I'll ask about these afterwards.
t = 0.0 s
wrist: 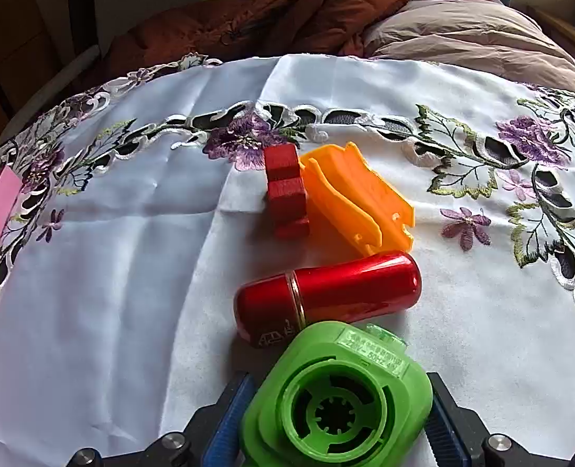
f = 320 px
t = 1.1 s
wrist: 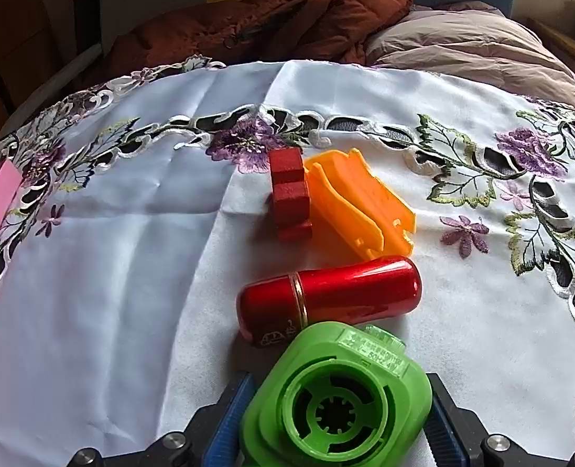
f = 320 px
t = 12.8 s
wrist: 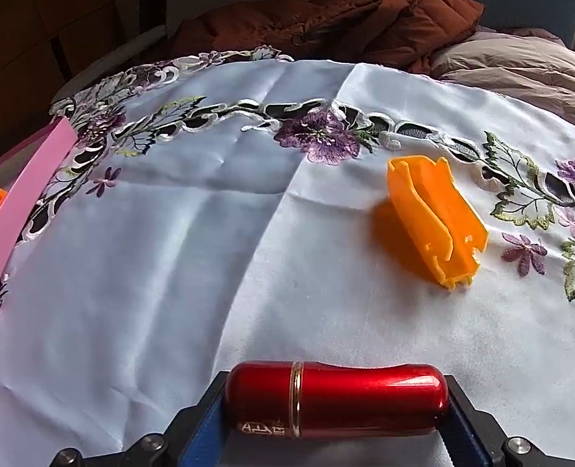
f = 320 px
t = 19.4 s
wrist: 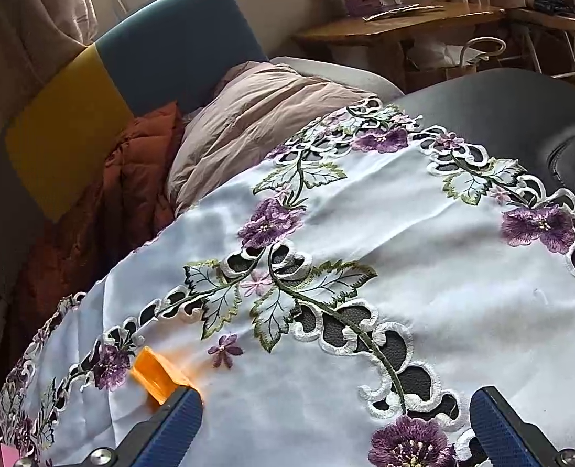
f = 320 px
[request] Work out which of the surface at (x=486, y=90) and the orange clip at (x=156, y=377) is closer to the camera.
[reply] orange clip at (x=156, y=377)
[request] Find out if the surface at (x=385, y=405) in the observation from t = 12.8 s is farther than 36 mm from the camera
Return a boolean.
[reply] True
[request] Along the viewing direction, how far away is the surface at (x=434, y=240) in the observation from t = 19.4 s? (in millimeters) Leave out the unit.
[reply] 210
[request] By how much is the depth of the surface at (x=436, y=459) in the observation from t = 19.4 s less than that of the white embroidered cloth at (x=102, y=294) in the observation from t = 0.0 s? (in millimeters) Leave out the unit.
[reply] 31
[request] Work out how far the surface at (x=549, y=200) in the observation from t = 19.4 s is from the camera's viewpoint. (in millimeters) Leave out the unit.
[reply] 191
